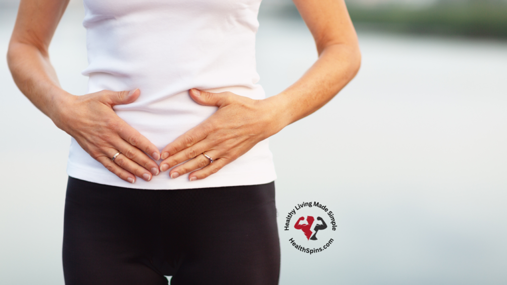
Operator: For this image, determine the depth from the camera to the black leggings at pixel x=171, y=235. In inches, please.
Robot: Roughly 39.7 in.
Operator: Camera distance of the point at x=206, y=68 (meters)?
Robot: Roughly 0.991 m.
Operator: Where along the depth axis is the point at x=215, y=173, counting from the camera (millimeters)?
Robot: Roughly 996 mm.
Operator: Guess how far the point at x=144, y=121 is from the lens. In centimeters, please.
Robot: Roughly 98.4 cm.
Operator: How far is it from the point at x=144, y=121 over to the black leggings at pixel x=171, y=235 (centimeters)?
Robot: Roughly 18.6 cm.
